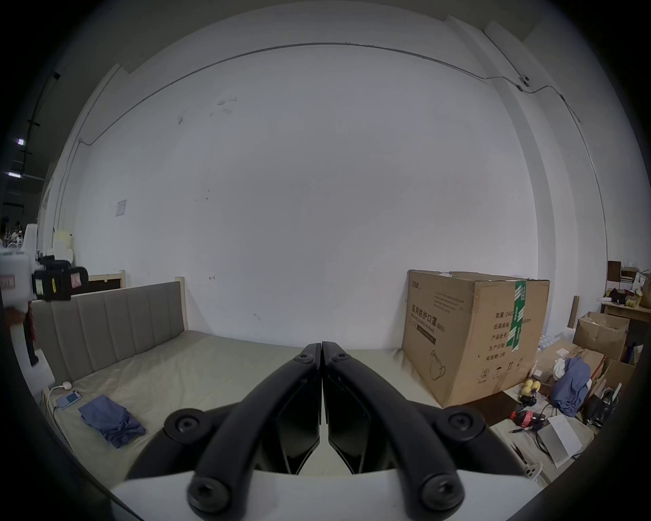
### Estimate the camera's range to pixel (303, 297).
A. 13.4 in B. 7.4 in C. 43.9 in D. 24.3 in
C.

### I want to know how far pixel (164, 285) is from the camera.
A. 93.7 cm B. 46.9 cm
A.

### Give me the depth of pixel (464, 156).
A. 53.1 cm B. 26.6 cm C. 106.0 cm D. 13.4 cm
C.

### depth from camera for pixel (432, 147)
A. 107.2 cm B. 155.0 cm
A.

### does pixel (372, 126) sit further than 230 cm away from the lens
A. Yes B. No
B.

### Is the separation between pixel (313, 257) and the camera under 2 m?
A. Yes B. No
A.

